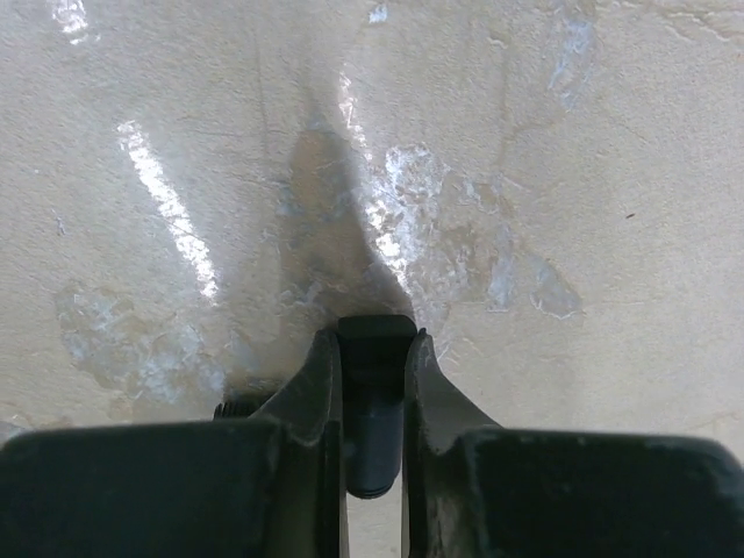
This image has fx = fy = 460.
Tell me the gap between the fingertips and the small black T-shaped fitting near (376, 395). In inches, please. Just the number.

0.7

